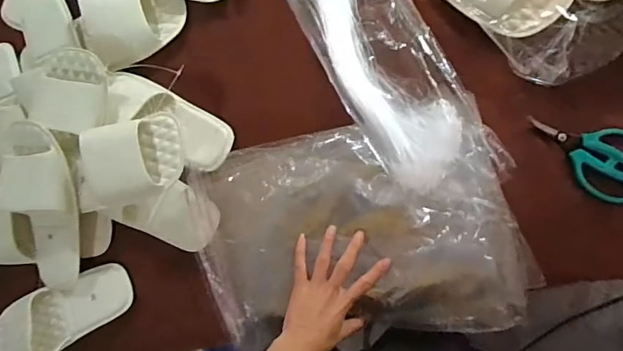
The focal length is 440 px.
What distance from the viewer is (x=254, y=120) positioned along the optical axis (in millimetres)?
660

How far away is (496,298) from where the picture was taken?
1.833ft

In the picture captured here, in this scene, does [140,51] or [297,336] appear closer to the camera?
[297,336]

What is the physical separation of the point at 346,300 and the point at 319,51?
333mm

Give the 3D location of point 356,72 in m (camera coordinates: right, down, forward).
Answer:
(0.058, -0.136, 0.602)

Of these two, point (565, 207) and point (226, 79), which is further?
point (226, 79)

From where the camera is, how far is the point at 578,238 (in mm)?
587

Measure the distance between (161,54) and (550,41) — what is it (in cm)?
51.9

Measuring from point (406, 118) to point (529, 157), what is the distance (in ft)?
0.53

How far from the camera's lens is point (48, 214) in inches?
22.72

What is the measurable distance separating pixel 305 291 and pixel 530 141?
13.38 inches

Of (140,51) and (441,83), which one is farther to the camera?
(140,51)

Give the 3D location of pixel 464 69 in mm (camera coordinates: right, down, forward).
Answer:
(200, -138, 607)

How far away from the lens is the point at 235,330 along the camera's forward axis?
57.9 cm

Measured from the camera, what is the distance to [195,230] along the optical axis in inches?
22.59

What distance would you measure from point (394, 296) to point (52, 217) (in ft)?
1.54

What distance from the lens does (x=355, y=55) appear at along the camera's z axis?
609 mm

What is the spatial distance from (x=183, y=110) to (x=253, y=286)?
0.27m

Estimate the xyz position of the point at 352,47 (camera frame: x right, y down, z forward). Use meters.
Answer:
(0.054, -0.172, 0.612)

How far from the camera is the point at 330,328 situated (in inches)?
21.76

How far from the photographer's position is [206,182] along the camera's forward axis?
577 mm
